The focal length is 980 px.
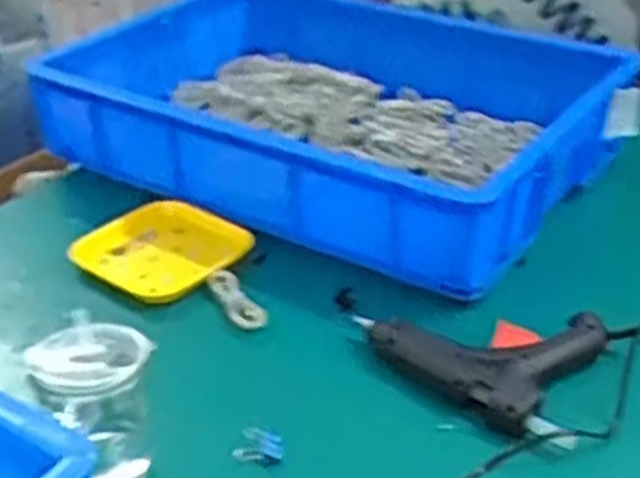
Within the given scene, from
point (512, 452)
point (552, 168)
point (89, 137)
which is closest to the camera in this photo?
point (512, 452)

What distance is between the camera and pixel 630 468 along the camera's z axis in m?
0.678

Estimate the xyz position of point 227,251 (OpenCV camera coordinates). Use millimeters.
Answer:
(-83, 12, 877)

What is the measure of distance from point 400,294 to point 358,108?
27.4 cm

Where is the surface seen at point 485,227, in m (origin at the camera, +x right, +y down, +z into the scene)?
(0.132, -0.009, 0.779)

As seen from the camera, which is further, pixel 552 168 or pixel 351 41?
pixel 351 41

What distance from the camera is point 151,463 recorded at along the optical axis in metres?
0.691

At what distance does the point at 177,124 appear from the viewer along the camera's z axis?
3.065 feet

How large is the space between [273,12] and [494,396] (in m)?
0.649

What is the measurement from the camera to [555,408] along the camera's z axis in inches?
27.10

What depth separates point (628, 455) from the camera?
2.234 feet

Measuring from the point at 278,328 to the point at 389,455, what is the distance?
0.540 feet

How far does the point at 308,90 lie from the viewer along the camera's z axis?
1.080 metres

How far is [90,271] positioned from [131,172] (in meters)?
0.167

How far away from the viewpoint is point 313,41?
1.162 m

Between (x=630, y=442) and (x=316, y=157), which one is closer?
(x=630, y=442)

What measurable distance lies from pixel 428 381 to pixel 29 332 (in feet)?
1.120

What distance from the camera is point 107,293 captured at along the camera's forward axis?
85.7cm

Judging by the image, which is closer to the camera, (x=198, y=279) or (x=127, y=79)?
(x=198, y=279)

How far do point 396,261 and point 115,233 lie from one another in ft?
0.903

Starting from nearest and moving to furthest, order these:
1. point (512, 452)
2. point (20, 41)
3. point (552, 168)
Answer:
point (512, 452)
point (552, 168)
point (20, 41)

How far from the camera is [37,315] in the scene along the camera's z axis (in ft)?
2.767

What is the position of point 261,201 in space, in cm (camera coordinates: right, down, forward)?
(-5.5, -3.5, 91.5)
